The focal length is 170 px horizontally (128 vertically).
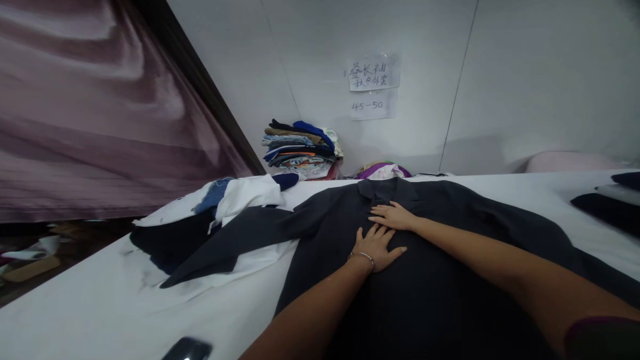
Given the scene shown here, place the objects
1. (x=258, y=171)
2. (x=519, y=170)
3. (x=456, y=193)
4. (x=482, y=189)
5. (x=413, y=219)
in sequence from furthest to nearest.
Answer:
(x=258, y=171) > (x=519, y=170) > (x=482, y=189) > (x=456, y=193) > (x=413, y=219)

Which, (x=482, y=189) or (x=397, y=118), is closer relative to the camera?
(x=482, y=189)

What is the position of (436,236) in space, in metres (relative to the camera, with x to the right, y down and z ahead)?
(0.244, 0.157, 0.313)

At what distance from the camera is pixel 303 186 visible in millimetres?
806

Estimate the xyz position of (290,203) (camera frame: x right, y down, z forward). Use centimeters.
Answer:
(-11.2, 12.3, 67.0)

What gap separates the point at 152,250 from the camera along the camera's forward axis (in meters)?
0.546

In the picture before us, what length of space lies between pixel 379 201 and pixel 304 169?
0.649m

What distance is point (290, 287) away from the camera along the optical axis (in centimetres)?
36.5

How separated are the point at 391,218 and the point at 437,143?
43.92 inches

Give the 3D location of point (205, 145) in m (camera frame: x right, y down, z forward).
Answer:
(-0.953, -0.389, 1.579)

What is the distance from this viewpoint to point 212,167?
5.427ft

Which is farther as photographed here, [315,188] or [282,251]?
[315,188]

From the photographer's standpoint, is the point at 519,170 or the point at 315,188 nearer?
the point at 315,188

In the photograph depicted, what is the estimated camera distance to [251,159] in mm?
1915

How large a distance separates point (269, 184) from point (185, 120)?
1.327 m

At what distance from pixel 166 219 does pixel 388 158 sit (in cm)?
130.8

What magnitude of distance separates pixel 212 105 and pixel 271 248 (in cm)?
185.3

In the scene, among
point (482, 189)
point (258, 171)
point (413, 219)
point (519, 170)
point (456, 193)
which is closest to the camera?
point (413, 219)

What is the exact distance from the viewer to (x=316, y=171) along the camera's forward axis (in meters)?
1.060

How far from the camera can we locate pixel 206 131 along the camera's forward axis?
1618 millimetres

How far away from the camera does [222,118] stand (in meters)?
1.733

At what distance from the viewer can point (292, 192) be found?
770 mm

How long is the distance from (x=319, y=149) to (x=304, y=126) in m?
0.282
